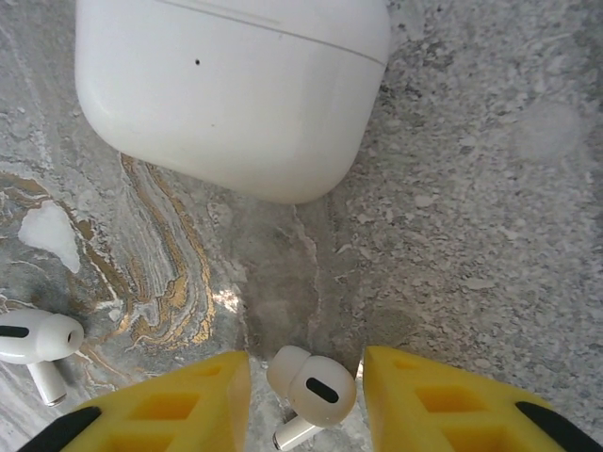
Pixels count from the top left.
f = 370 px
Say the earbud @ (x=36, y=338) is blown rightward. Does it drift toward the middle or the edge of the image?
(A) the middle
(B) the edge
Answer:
(A) the middle
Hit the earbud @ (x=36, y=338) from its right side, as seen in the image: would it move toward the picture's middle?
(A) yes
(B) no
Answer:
(B) no
